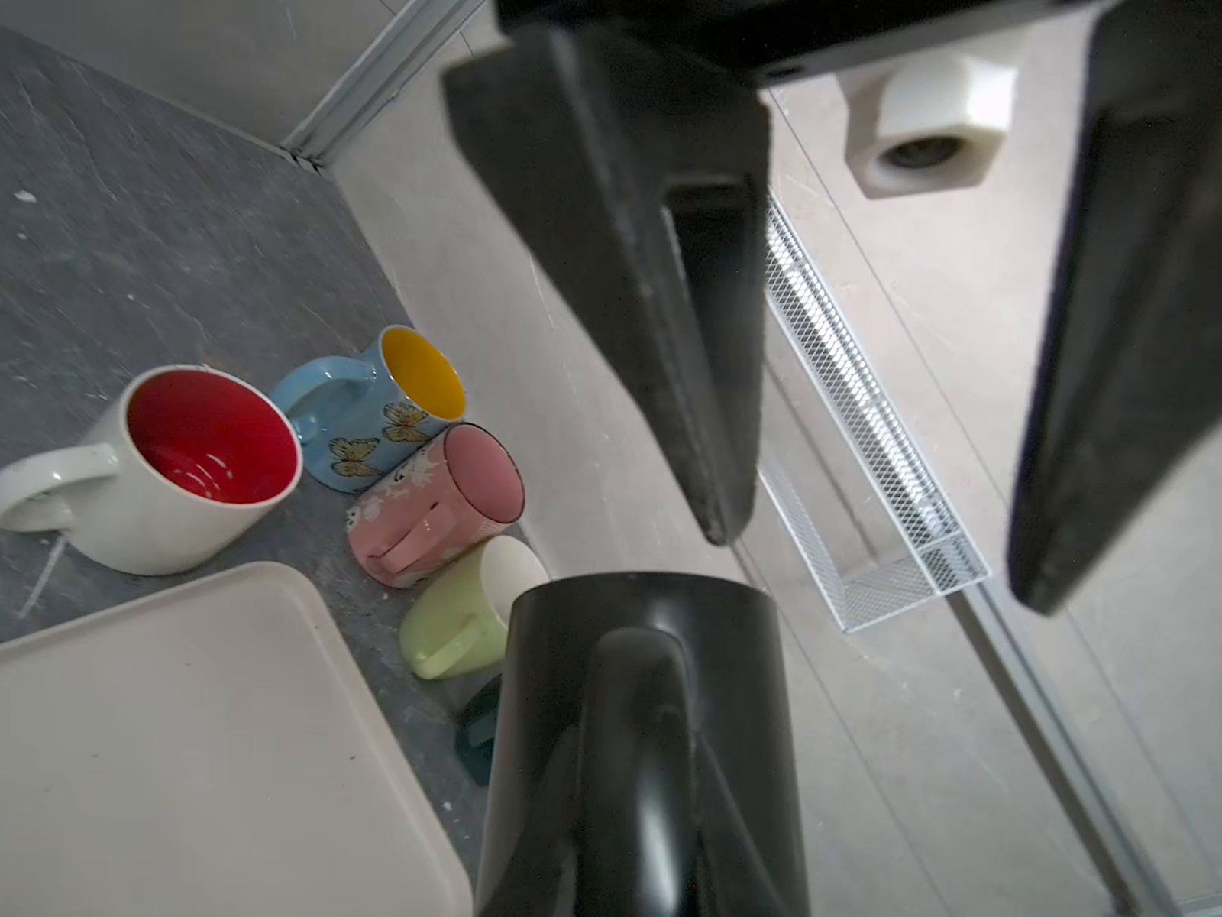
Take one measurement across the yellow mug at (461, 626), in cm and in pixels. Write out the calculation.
Real size ≈ 12.0 cm
Edges: (421, 677), (526, 545)
Size in the image = √((526 − 421)² + (677 − 545)²) = 169 px
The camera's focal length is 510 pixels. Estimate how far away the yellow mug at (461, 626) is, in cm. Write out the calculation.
Distance from the camera = focal length × real size / size in the image = 510 × 12.0 / 169 = 36.2 cm
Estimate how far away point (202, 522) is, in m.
0.265
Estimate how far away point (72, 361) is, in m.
0.306
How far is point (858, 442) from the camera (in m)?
0.516
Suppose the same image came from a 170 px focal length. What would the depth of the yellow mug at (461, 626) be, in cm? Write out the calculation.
Distance from the camera = focal length × real size / size in the image = 170 × 12.0 / 169 = 12.1 cm
